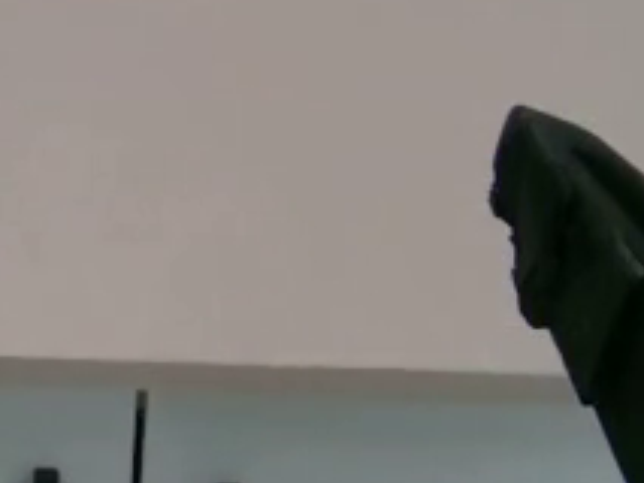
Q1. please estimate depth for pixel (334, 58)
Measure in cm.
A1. 50

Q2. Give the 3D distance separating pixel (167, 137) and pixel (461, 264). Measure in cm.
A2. 13

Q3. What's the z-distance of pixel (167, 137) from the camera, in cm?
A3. 44

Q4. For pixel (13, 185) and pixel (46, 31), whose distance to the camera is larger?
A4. pixel (46, 31)

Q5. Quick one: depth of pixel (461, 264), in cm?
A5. 42

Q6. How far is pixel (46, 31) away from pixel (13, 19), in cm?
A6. 2

